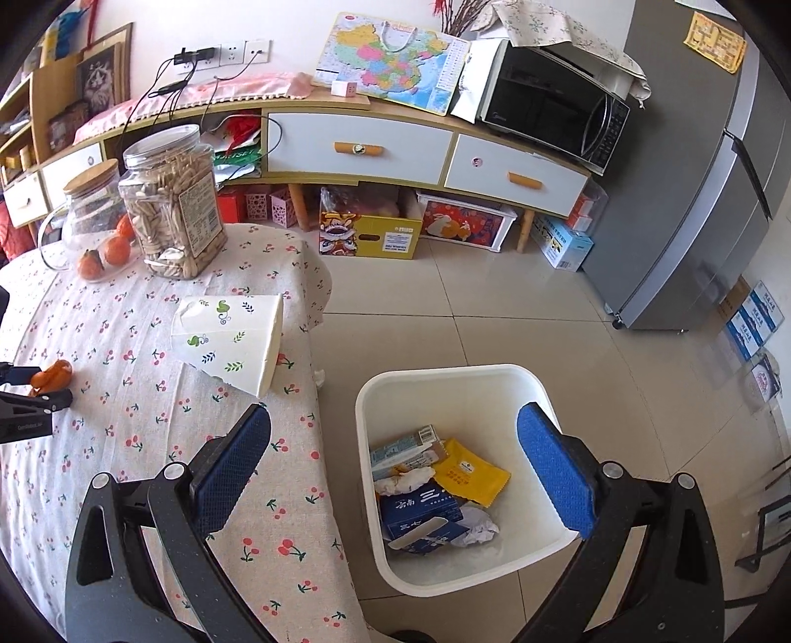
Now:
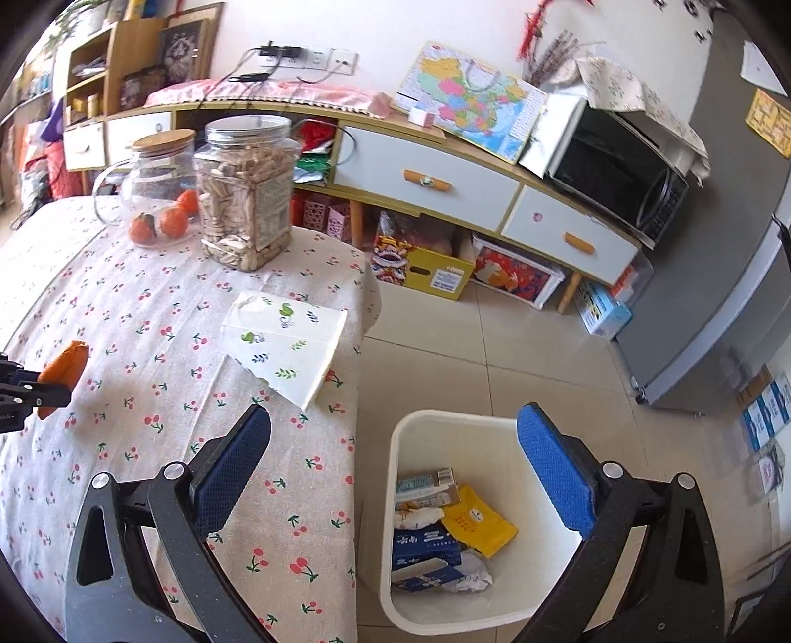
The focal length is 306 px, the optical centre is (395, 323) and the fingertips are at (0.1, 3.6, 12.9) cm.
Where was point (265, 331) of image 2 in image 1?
[207, 332]
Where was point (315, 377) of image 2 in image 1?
[260, 363]
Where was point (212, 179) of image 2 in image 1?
[138, 201]
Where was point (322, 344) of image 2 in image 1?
[261, 331]
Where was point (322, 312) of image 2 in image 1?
[256, 300]
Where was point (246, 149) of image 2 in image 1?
[166, 164]
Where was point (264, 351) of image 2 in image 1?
[210, 350]
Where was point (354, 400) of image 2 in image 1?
[308, 377]
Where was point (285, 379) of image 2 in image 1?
[234, 371]
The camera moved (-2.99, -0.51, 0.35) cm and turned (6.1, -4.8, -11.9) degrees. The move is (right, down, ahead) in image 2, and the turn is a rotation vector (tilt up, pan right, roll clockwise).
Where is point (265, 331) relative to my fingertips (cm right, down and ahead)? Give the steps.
Same point in image 1: (207, 332)
Lens distortion: too large to triangulate
Depth by eye ≈ 19.5 cm
Right of the camera ≈ -8.9 cm
Down from the camera ≈ 0.6 cm
From the fingertips = (right, down, depth) − fingertips = (-8.9, 0.6, 19.5) − (0.1, 3.6, 12.9) = (-9.0, -3.0, 6.6) cm
Would the fingertips close on that exact spot? no
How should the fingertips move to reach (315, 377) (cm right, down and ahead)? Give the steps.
Same point in image 1: (260, 363)
Lens distortion: too large to triangulate
Depth by eye ≈ 19.7 cm
Right of the camera ≈ -5.4 cm
Down from the camera ≈ 3.6 cm
From the fingertips = (right, down, depth) − fingertips = (-5.4, 3.6, 19.7) − (0.1, 3.6, 12.9) = (-5.5, 0.0, 6.8) cm
Would the fingertips close on that exact spot? no
